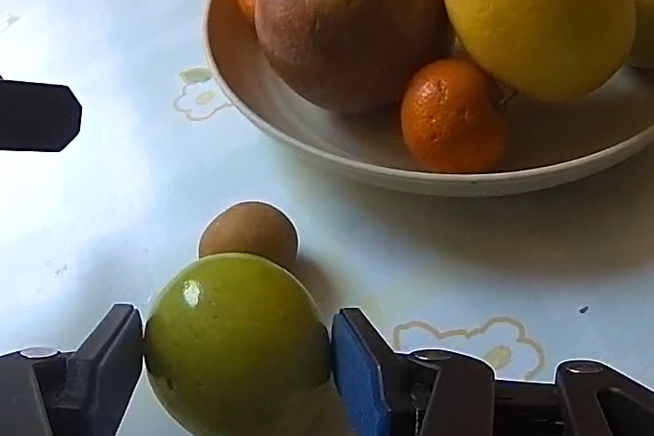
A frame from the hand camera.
If this photo were turned upside down, which would then appear lower in it: the red apple located at <348, 15> or the green apple located at <235, 331>? the red apple
From the camera's viewpoint, on which side of the red apple located at <348, 15> is the green apple located at <235, 331> located: left or right? left
Swiping on a touchscreen showing this image from the red apple located at <348, 15> straight over to the green apple located at <235, 331>, would the swipe go right or left? left
